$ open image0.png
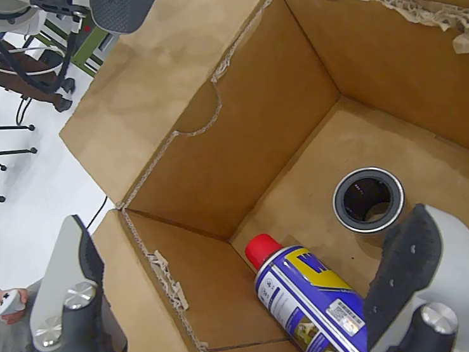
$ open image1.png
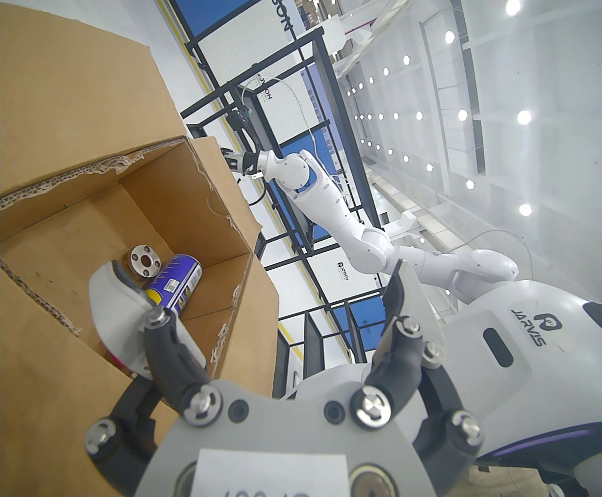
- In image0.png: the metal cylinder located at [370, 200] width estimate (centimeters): 5
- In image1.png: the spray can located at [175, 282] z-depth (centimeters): 35
